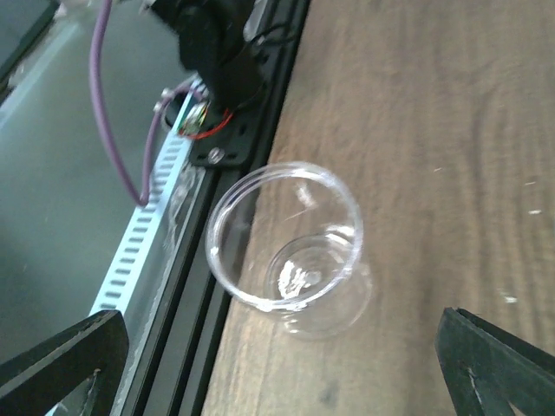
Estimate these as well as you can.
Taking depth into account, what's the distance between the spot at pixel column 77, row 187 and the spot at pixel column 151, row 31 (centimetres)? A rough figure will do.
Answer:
30
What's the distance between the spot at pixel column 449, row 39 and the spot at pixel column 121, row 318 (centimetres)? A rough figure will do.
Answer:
39
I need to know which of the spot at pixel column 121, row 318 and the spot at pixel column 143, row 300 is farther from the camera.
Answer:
spot at pixel column 143, row 300
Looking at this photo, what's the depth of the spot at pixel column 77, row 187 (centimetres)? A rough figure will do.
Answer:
40
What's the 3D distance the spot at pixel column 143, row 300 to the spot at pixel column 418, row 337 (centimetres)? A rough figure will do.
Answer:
22
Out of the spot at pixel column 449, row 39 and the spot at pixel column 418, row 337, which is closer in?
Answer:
spot at pixel column 418, row 337
